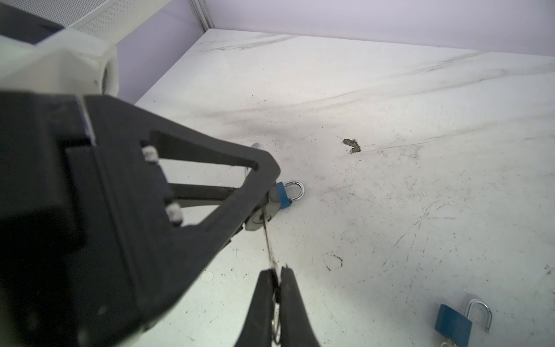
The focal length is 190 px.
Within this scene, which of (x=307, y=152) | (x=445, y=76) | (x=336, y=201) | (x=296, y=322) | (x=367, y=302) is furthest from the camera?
(x=445, y=76)

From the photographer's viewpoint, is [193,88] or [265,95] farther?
[193,88]

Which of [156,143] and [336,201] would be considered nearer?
[156,143]

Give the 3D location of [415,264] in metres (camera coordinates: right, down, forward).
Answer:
(0.162, 0.104, 0.223)

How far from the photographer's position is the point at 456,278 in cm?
21.1

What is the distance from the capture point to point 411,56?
38.8 cm

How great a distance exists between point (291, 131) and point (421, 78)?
0.255 metres

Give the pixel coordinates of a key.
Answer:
(269, 243)

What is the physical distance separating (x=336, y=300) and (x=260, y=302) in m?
0.192

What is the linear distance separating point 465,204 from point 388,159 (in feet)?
0.330

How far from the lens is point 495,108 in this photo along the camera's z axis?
29.9 centimetres

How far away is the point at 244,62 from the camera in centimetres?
49.1

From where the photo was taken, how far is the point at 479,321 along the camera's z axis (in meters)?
0.192

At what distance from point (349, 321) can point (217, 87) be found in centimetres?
47.1

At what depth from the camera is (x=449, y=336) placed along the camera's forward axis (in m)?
0.184

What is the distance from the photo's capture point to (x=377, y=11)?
415 millimetres

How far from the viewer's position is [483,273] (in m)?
0.209

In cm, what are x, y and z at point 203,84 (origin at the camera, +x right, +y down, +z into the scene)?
(-17.1, -18.9, 47.5)
